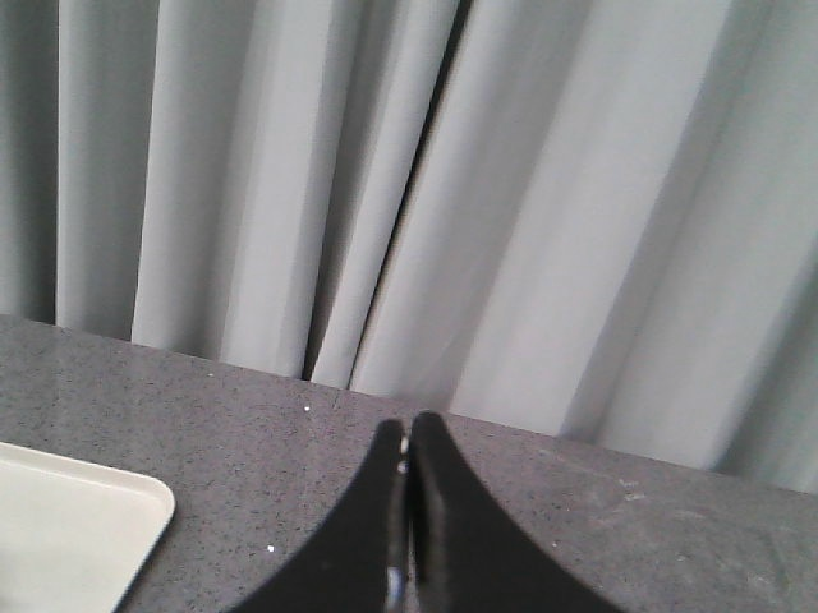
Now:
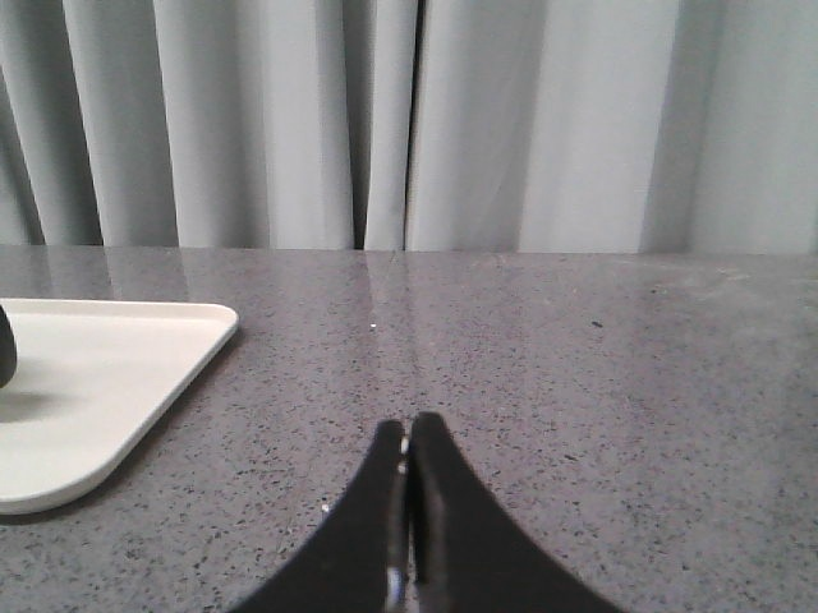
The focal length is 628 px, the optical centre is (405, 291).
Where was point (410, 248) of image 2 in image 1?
[354, 388]
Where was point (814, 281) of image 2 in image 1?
[697, 515]
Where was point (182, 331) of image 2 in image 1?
[119, 505]
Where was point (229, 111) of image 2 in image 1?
[207, 228]
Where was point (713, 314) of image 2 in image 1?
[602, 555]
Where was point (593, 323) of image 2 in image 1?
hidden
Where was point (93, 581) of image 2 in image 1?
out of view
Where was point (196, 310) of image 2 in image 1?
[136, 481]
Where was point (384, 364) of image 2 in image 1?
hidden
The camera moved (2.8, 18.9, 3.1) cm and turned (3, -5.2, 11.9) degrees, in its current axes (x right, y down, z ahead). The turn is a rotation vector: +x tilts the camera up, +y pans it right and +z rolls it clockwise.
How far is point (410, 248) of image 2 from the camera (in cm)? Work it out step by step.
Match in image 1: (354, 388)
Lens distortion: small
With the camera's turn undone = (354, 388) rotated by (-3, 5.2, -11.9) degrees = (435, 424)
Disparity in y = 424 - 248 = 176 px
Pixels from centre = 424 - 291 = 133 px
Depth = (focal length * move down - pixels from centre * move ahead) / disparity = (628 * 18.9 - 133 * 3.1) / 176 = (11869.2 - 412.3) / 176 = 11456.9 / 176 = 65.1 cm
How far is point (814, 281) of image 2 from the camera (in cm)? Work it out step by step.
Match in image 1: (697, 515)
Lens distortion: small
With the camera's turn undone = (697, 515) rotated by (-3, 5.2, -11.9) degrees = (823, 489)
Disparity in y = 489 - 281 = 208 px
Pixels from centre = 489 - 291 = 198 px
Depth = (focal length * move down - pixels from centre * move ahead) / disparity = (628 * 18.9 - 198 * 3.1) / 208 = (11869.2 - 613.8) / 208 = 11255.4 / 208 = 54.1 cm
